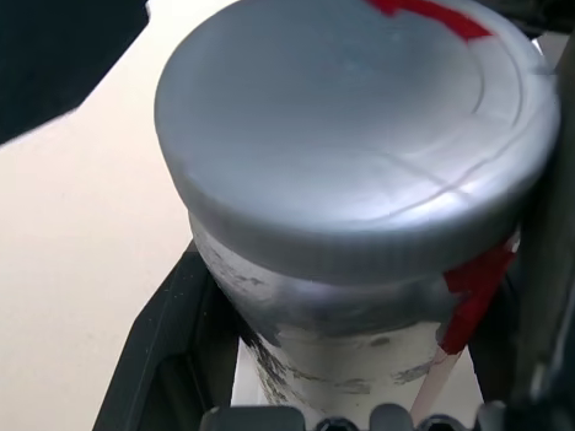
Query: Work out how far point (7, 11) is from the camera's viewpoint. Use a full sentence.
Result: The range from the camera to point (7, 11) is 0.068 m.
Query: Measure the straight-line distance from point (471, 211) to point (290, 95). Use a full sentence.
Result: A string stretched from point (471, 211) to point (290, 95) would measure 0.029 m.
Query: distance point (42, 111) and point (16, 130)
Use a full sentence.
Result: The Euclidean distance from point (42, 111) to point (16, 130) measures 0.005 m.
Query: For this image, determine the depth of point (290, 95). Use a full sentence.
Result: From the lens, point (290, 95) is about 0.067 m away.
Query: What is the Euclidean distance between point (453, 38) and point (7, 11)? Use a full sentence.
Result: From point (453, 38) to point (7, 11) it is 0.063 m.
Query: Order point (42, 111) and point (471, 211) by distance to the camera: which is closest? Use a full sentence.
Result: Comparing point (42, 111) with point (471, 211), the nearer to the camera is point (471, 211).
